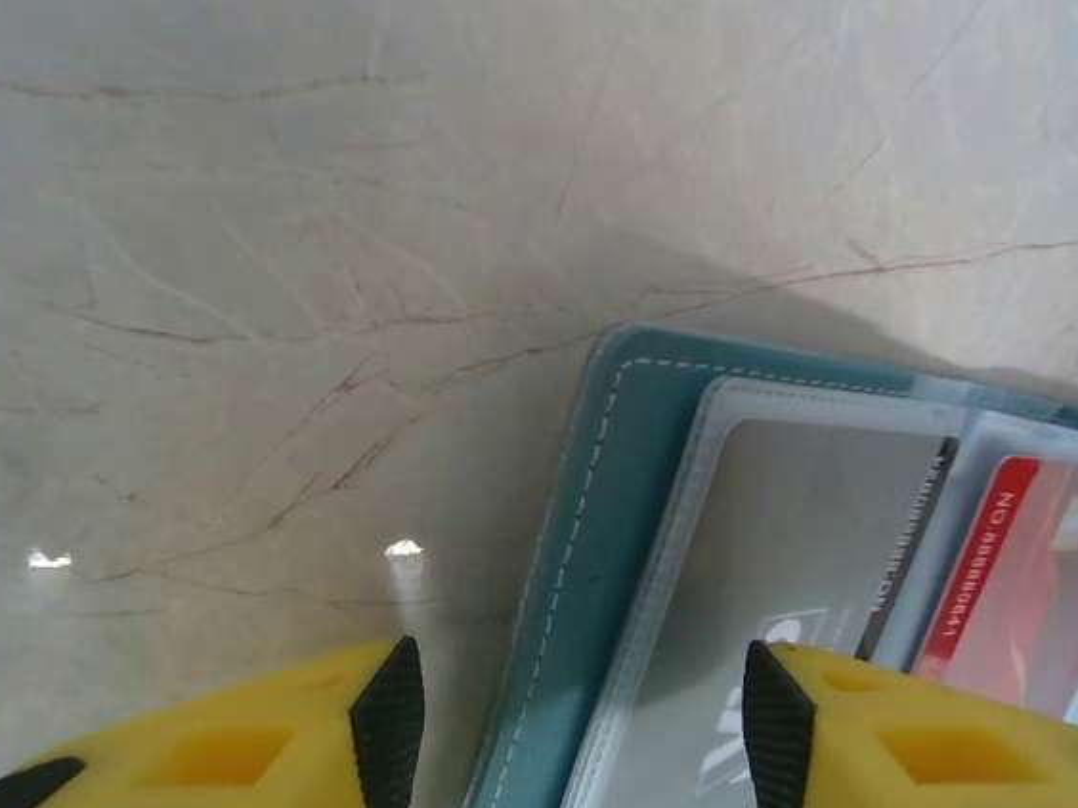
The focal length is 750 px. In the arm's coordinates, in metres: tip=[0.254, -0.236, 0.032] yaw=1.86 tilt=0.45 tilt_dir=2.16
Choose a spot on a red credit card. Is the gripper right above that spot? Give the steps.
Red credit card: pixel (1061, 530)
Spot straight below the gripper: (571, 663)
Error right in the picture ≈ 0.093 m
Error up in the picture ≈ -0.002 m
Picture right, in the arm's axes = (cos(yaw), sin(yaw)) = (cos(1.86), sin(1.86)) = (-0.285, 0.958)
Picture up, in the arm's axes = (-sin(yaw), cos(yaw)) = (-0.958, -0.285)
Move = error right × picture right + error up × picture up = 0.093 × (-0.285, 0.958) + (-0.002) × (-0.958, -0.285) = (-0.025, 0.090) m
Goal = tip + move = (0.254, -0.236) + (-0.025, 0.090) = (0.229, -0.146) m
Distance to move = √((-0.025)² + 0.090²) = 0.093 m
Lined up (within 0.02 m)? 0.093 ≥ 0.02, so no
